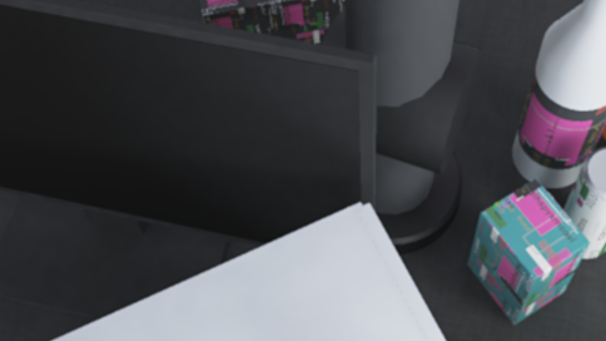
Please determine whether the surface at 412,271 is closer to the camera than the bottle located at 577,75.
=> no
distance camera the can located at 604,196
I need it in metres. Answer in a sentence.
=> Its depth is about 0.751 metres.
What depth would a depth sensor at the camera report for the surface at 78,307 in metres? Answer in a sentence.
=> Its depth is about 0.867 metres.
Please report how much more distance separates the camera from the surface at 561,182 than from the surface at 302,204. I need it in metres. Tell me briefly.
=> Roughly 0.179 metres farther from the camera.
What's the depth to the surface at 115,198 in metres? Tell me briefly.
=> Approximately 0.802 metres.
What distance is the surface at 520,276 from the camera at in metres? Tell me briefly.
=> Approximately 0.759 metres.
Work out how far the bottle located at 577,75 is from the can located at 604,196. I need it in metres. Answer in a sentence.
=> The distance is about 0.104 metres.
